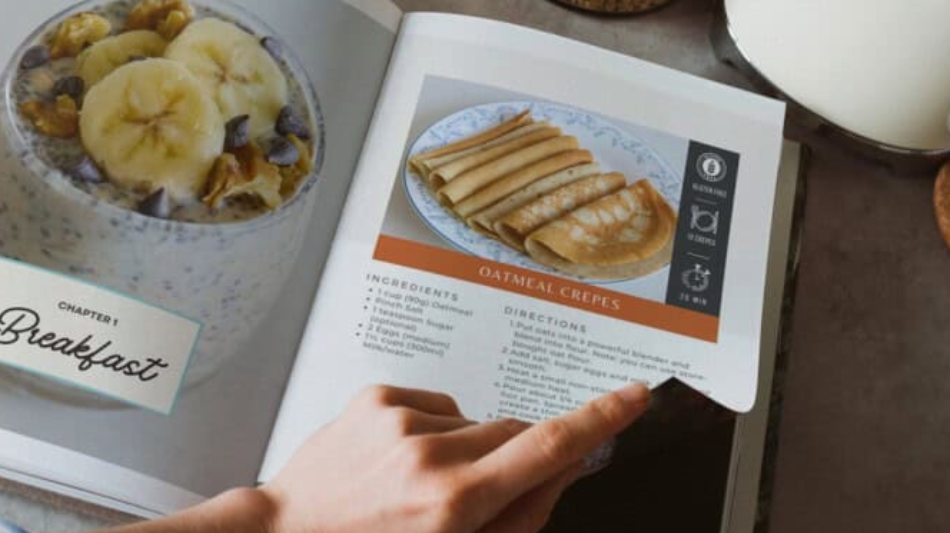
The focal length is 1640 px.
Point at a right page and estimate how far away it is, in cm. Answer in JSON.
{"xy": [541, 233], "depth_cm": 76.6}
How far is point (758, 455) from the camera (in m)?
0.749
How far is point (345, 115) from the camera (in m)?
0.781
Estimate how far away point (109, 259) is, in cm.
72.7
